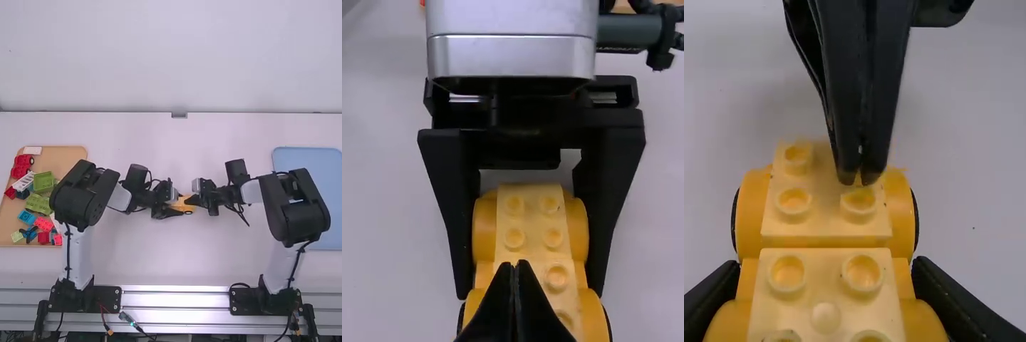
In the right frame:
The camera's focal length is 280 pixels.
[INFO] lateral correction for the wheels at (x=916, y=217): Right 1.1 inches.
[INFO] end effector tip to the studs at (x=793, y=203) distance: 1.3 inches.
